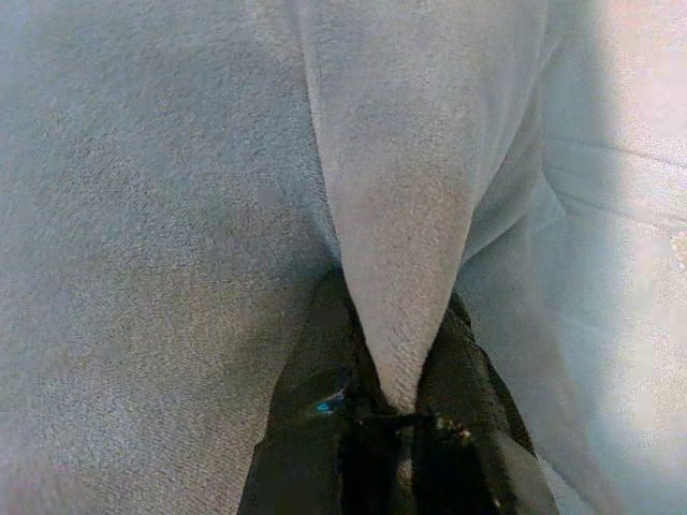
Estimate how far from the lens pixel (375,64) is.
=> ~3.0 inches
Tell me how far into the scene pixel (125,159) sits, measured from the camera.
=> ~3.3 inches
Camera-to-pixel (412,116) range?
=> ~2.9 inches
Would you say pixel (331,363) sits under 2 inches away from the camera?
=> No
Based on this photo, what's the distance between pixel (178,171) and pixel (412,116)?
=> ~1.8 inches
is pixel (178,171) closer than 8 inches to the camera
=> Yes
